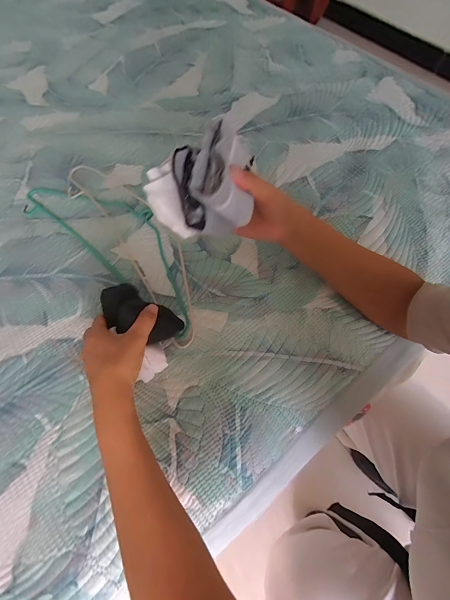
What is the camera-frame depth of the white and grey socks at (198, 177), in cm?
29.3
